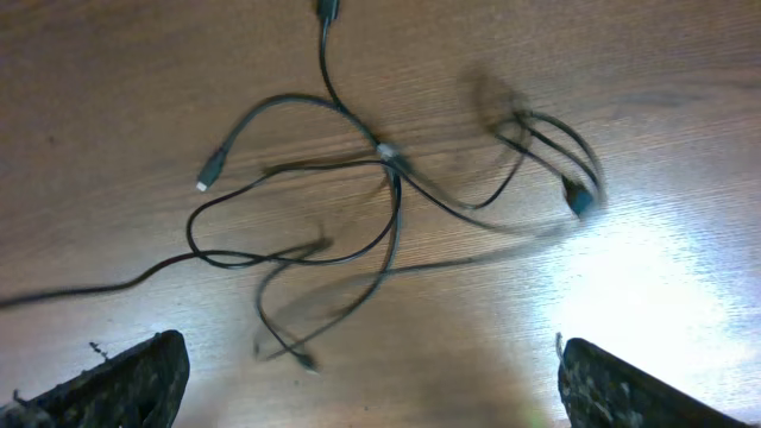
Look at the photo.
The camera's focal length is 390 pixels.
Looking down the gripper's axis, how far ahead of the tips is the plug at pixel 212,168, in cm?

23.4

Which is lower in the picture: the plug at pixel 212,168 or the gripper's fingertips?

the gripper's fingertips

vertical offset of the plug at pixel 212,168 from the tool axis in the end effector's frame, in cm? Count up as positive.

-2.8

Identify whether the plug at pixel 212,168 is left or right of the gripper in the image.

left

